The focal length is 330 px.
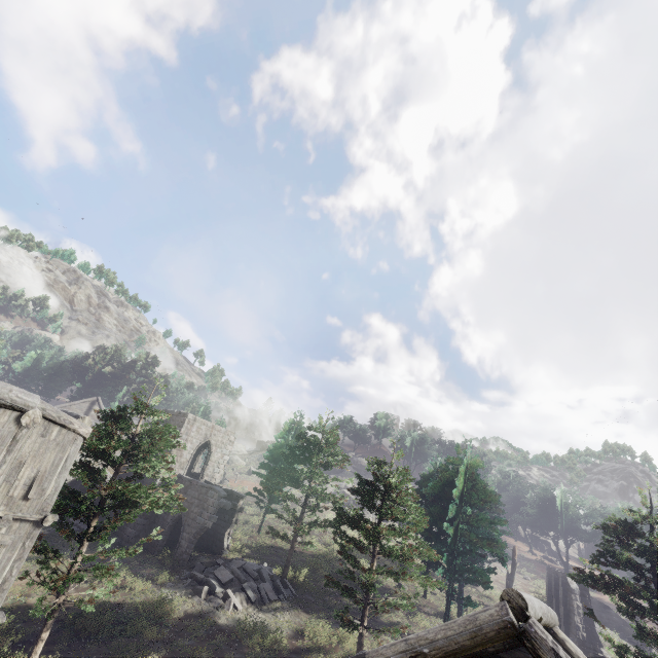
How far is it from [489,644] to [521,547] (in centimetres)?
7589

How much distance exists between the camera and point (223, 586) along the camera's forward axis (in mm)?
19016

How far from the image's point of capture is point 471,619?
5539 mm

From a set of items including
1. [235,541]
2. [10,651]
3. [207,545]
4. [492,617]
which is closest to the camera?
[492,617]

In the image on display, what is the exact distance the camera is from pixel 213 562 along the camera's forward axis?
22156 millimetres

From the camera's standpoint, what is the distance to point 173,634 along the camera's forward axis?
1455cm

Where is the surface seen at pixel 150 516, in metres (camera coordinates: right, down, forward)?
(-13.39, 14.09, 24.70)

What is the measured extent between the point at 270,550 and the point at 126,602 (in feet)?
41.9

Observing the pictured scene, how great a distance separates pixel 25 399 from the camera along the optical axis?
27.0 feet

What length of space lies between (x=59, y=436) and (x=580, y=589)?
41979 millimetres

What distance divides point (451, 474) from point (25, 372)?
6717 cm

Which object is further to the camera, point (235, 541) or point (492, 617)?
point (235, 541)

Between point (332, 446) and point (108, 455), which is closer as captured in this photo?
point (108, 455)

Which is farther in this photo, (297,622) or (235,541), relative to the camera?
(235,541)

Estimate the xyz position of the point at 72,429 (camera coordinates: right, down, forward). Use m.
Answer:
(-8.49, 3.32, 10.88)

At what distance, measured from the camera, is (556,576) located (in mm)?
33594

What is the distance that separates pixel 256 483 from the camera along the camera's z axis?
188 feet

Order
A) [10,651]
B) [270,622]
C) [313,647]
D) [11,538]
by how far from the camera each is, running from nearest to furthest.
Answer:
[11,538] → [10,651] → [313,647] → [270,622]

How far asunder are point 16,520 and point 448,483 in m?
24.0

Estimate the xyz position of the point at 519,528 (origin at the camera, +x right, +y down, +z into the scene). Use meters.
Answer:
(40.29, 42.24, 69.50)

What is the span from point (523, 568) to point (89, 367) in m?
71.9

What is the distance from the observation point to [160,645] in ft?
45.1

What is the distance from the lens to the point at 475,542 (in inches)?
854
